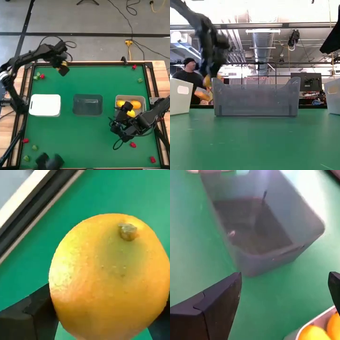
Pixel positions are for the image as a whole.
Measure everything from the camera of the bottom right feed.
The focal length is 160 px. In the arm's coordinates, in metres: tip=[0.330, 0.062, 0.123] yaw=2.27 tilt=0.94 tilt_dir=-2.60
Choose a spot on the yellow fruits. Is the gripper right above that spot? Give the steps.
Yellow fruits: pixel (322, 331)
Spot straight below the gripper: (263, 316)
Gap right in the picture ≈ 0.065 m
Gap up in the picture ≈ -0.022 m
Picture right, in the arm's axes = (cos(yaw), sin(yaw)) = (cos(2.27), sin(2.27)) = (-0.644, 0.765)
Picture up, in the arm's axes = (-sin(yaw), cos(yaw)) = (-0.765, -0.644)
Move = gap right * picture right + gap up * picture up = 0.065 * (-0.644, 0.765) + (-0.022) * (-0.765, -0.644) = (-0.025, 0.064) m
New position = tip + move = (0.330, 0.062) + (-0.025, 0.064) = (0.305, 0.126) m
Distance to move = sqrt((-0.025)^2 + 0.064^2) = 0.069 m
Lined up (within 0.02 m)? 0.069 >= 0.02, so no
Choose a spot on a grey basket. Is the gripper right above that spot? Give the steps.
Grey basket: pixel (261, 226)
Spot straight below the gripper: (263, 316)
Gap right in the picture ≈ -0.011 m
Gap up in the picture ≈ 0.167 m
Picture right, in the arm's axes = (cos(yaw), sin(yaw)) = (cos(2.27), sin(2.27)) = (-0.644, 0.765)
Picture up, in the arm's axes = (-sin(yaw), cos(yaw)) = (-0.765, -0.644)
Move = gap right * picture right + gap up * picture up = -0.011 * (-0.644, 0.765) + 0.167 * (-0.765, -0.644) = (-0.121, -0.116) m
New position = tip + move = (0.330, 0.062) + (-0.121, -0.116) = (0.209, -0.054) m
Distance to move = sqrt((-0.121)^2 + (-0.116)^2) = 0.168 m
Lined up (within 0.02 m)? 0.168 >= 0.02, so no
